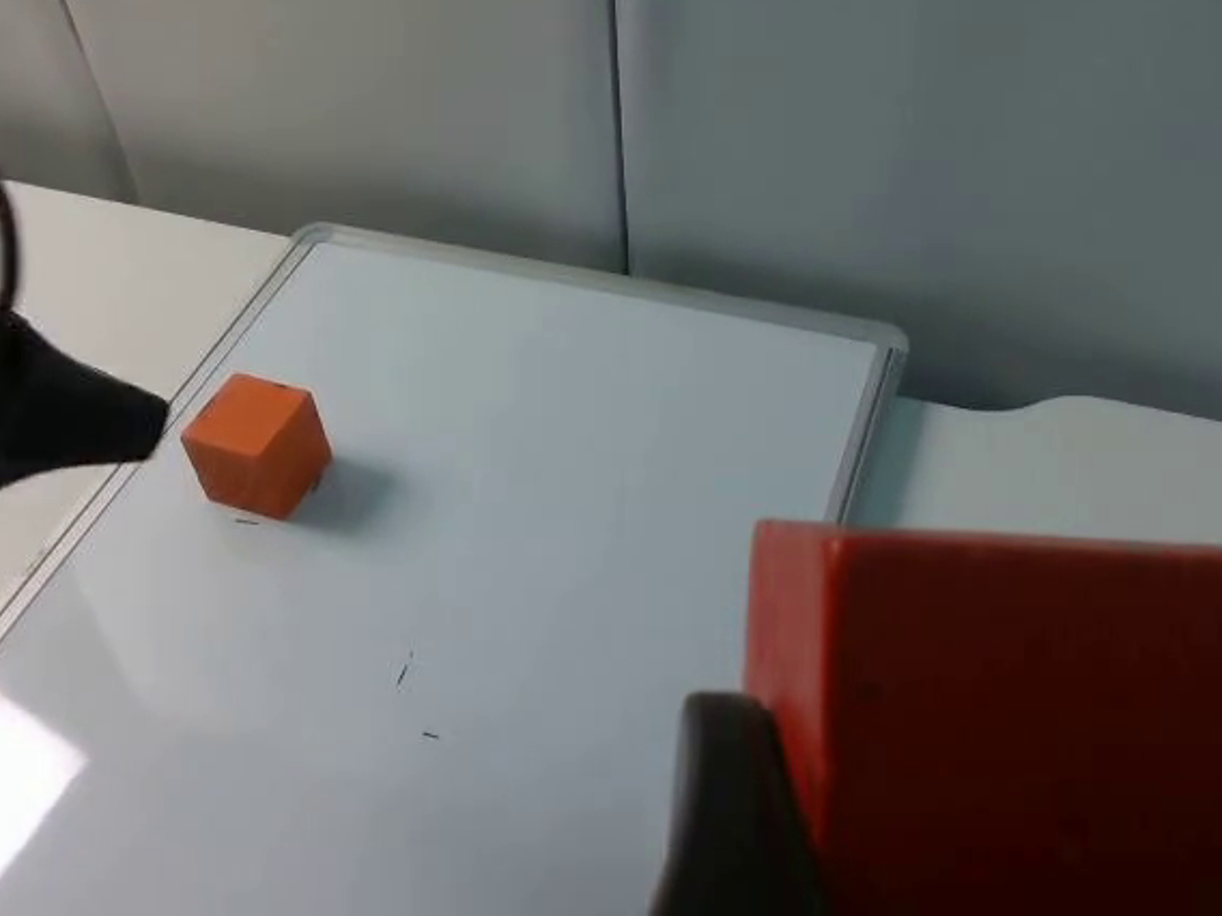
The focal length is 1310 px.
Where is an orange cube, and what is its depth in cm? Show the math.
Pixel: (257, 444)
Endpoints: (213, 500), (308, 391)
Span in pixels = √((308 - 213)² + (500 - 391)²) = 145 px
Actual span ≈ 7.9 cm
Depth = focal length · actual span / span in pixels = 1310 · 7.9 / 145 = 71.4 cm
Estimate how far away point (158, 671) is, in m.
0.635
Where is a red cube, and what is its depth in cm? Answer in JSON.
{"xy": [1016, 710], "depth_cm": 9.7}
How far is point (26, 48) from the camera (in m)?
0.929
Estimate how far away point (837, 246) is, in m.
0.755
